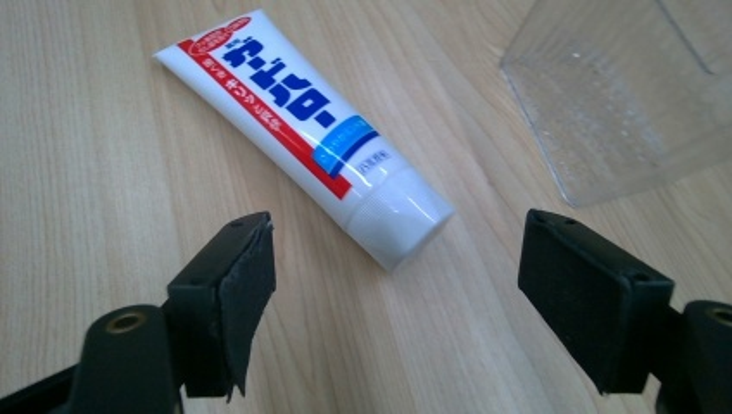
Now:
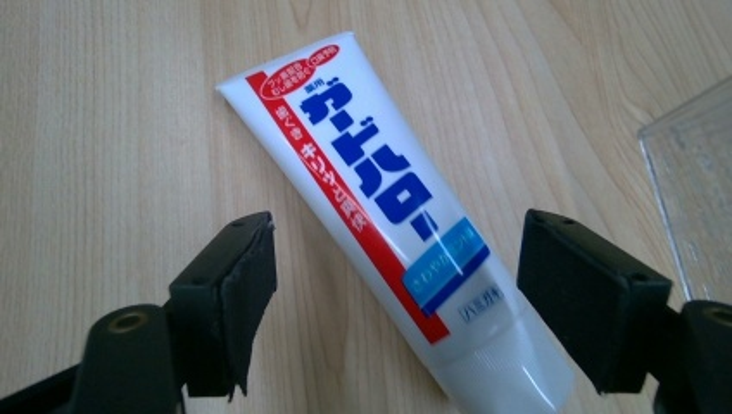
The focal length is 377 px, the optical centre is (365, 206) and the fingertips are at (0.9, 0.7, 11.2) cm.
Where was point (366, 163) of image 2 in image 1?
[278, 86]
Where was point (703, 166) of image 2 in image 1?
[548, 78]
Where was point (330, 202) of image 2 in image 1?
[252, 115]
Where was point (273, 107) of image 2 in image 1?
[201, 60]
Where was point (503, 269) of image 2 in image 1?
[393, 147]
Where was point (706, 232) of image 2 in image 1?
[560, 127]
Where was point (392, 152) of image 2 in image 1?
[297, 77]
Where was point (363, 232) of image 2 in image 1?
[279, 130]
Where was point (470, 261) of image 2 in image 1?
[362, 137]
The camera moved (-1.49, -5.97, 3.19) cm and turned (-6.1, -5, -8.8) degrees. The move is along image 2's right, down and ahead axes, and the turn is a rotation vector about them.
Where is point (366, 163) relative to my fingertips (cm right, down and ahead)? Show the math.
In image 1: (278, 86)
Lens distortion: small
With the camera's turn undone = (278, 86) rotated by (6.1, 5, 8.8) degrees = (332, 32)
Disparity in y = 32 - 163 = -131 px
Pixels from centre = 32 - 206 = -174 px
Depth = (focal length * move down - pixels from centre * move ahead) / disparity = (377 * (-5.97) - (-174) * 3.19) / (-131) = (-2250.69 - (-555.06)) / (-131) = -1695.63 / (-131) = 12.9 cm
Right of the camera = (x - centre x) * depth / focal length = (366 - 365) * 12.9 / 377 = 0.0 cm
Down from the camera = (y - centre y) * depth / focal length = (163 - 206) * 12.9 / 377 = -1.5 cm
Offset = (right, down, depth) - fingertips = (0.0, -1.5, 12.9) - (0.9, 0.7, 11.2) = (-0.9, -2.2, 1.7) cm
Between the fingers? no
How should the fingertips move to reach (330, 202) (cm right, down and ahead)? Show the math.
In image 1: (252, 115)
Lens distortion: small
With the camera's turn undone = (252, 115) rotated by (6.1, 5, 8.8) degrees = (302, 60)
Disparity in y = 60 - 202 = -142 px
Pixels from centre = 60 - 206 = -146 px
Depth = (focal length * move down - pixels from centre * move ahead) / disparity = (377 * (-5.97) - (-146) * 3.19) / (-142) = (-2250.69 - (-465.74)) / (-142) = -1784.95 / (-142) = 12.6 cm
Right of the camera = (x - centre x) * depth / focal length = (330 - 365) * 12.6 / 377 = -1.2 cm
Down from the camera = (y - centre y) * depth / focal length = (202 - 206) * 12.6 / 377 = -0.1 cm
Offset = (right, down, depth) - fingertips = (-1.2, -0.1, 12.6) - (0.9, 0.7, 11.2) = (-2.1, -0.8, 1.4) cm
Between the fingers? maybe
